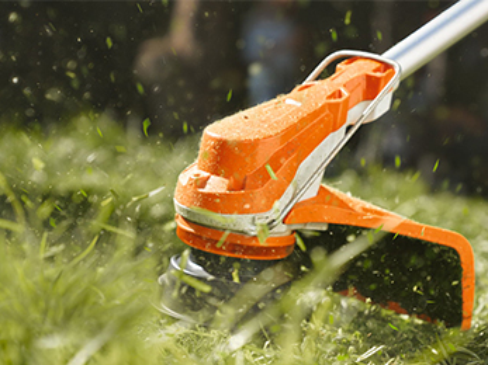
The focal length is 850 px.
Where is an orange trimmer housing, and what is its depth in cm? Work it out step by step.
Location: (290, 173)
Edge pixels: (180, 176), (470, 246)
Apparent size = sqrt((470 - 180)^2 + (246 - 176)^2) = 298 px
True size ≈ 24.9 cm
Depth = focal length * true size / apparent size = 850 * 24.9 / 298 = 71.0 cm
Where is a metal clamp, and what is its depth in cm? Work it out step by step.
Location: (349, 132)
Edge pixels: (273, 228), (377, 54)
Apparent size = sqrt((377 - 273)^2 + (228 - 54)^2) = 203 px
True size ≈ 18.3 cm
Depth = focal length * true size / apparent size = 850 * 18.3 / 203 = 76.6 cm
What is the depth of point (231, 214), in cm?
68.5
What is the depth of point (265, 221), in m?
0.691
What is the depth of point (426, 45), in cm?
78.2
